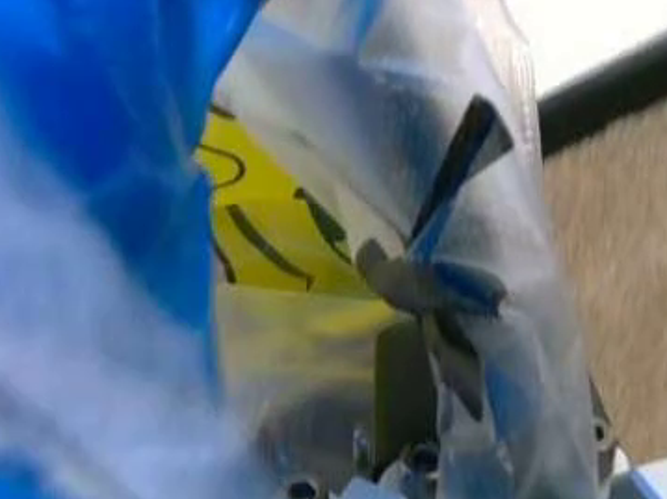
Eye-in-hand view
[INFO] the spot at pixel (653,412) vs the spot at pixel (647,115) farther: the spot at pixel (647,115)
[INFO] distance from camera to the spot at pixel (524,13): 430mm
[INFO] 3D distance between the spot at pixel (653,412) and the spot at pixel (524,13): 228mm
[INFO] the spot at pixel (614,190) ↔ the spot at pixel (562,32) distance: 104mm
